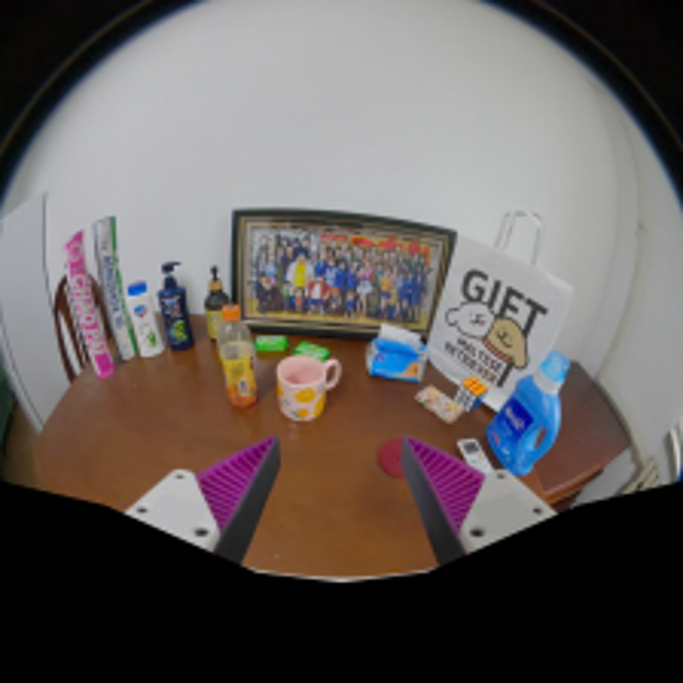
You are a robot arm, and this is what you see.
Is the small dark red disc further away from the camera than the point at (272, 132)? Yes or no?
Answer:
No.
Let me know the depth of the point at (257, 547).
Answer:
Roughly 275mm.
What is the depth value of the point at (535, 343)?
Answer:
Somewhere near 455mm.
